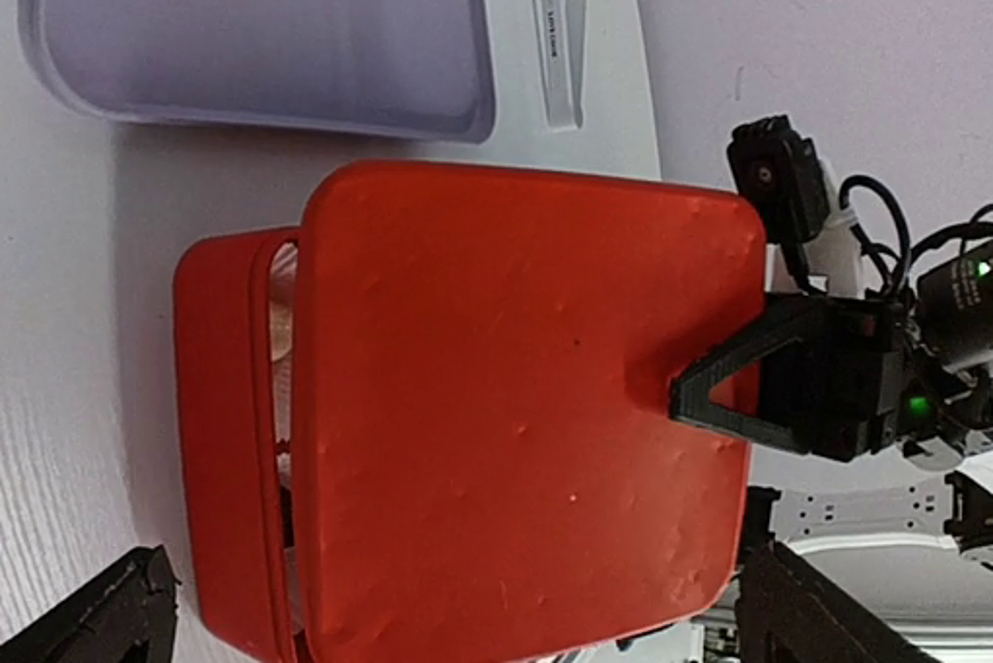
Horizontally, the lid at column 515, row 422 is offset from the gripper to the right.
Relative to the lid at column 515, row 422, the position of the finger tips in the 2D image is lower.
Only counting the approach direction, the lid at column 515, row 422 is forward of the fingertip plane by 11 cm.
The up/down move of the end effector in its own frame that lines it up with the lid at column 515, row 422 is 6 cm down.
